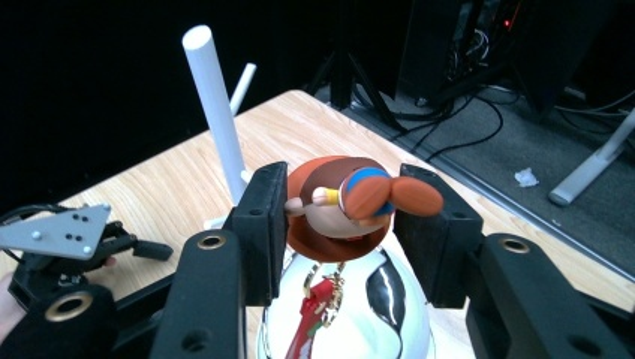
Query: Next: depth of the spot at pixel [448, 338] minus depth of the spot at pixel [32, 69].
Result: -504 millimetres
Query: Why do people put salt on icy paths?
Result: Salt lowers the freezing point of water, which helps the ice melt.
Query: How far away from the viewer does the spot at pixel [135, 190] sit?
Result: 477 millimetres
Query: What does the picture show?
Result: A black gripper holds a small colourful toy figure above a shiny silver object on a light wooden table, with cables on the floor behind.
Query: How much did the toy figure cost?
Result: Can't tell from the photo.
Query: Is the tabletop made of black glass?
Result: No, it looks like light wood.
